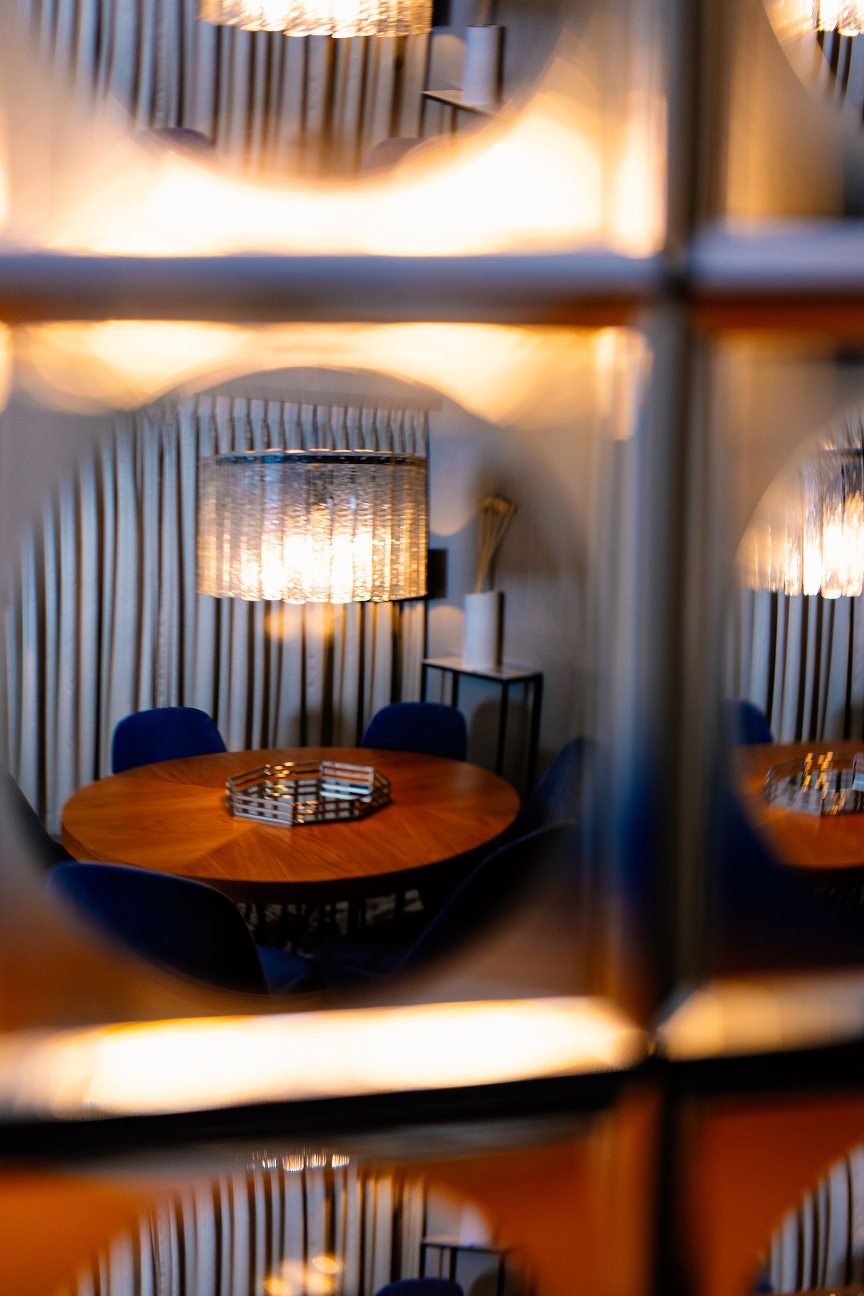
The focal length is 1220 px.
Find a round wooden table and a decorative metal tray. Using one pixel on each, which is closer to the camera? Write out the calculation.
Round wooden table: pixel (286, 856), depth ≈ 361.0 cm
Decorative metal tray: pixel (307, 792), depth ≈ 434.6 cm
Depths: 361.0 < 434.6
Answer: round wooden table
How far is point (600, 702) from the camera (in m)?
1.80
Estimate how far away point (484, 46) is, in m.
1.78
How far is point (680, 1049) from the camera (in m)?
1.82
